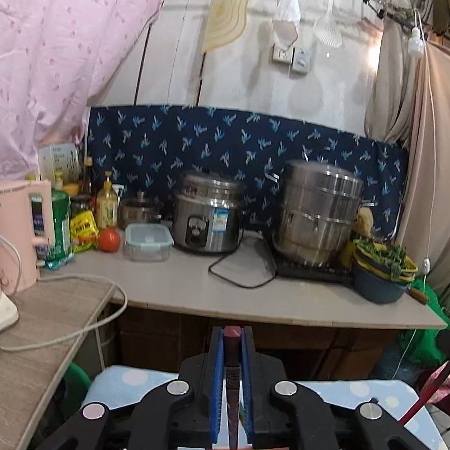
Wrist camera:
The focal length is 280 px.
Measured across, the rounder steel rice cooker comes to 0.225 m.
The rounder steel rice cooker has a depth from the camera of 0.868 m.
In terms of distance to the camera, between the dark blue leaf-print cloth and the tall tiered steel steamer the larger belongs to the dark blue leaf-print cloth.
